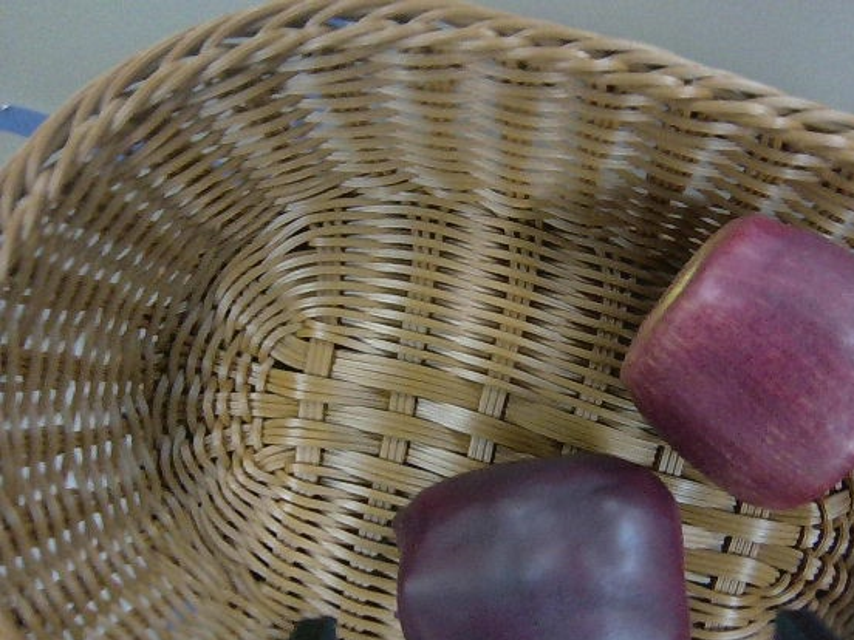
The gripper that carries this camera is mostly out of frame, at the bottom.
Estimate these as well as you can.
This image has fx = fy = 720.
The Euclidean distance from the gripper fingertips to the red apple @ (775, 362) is 8.6 centimeters.
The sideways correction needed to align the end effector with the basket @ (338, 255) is 6.7 centimeters to the left.
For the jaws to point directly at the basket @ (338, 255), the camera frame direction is up.
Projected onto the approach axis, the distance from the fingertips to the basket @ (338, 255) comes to 9.8 centimeters.
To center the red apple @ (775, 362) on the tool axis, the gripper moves 5.8 centimeters to the right and 5.7 centimeters up.
